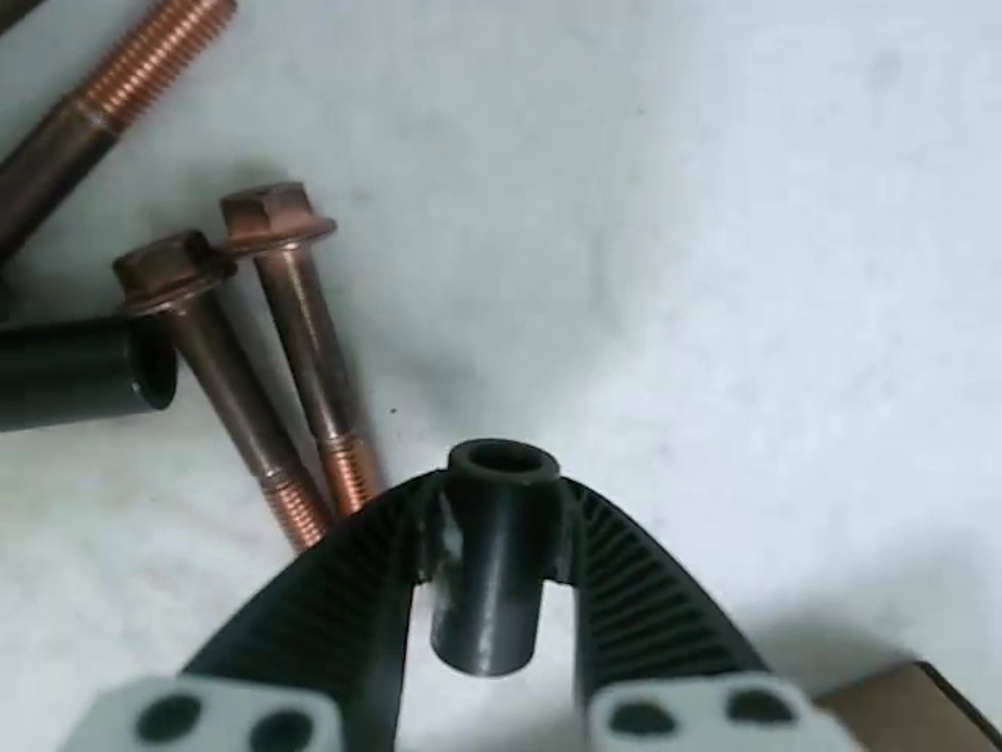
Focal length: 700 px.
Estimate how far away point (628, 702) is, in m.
0.074
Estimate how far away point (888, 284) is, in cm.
14.9
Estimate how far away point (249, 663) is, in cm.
8.1
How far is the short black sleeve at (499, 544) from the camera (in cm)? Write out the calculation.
True size ≈ 3.8 cm
Opposite edges: (488, 675), (508, 441)
Apparent size = √((508 − 488)² + (675 − 441)²) = 235 px
Distance from the camera = focal length × true size ÷ apparent size = 700 × 3.8 ÷ 235 = 11.3 cm
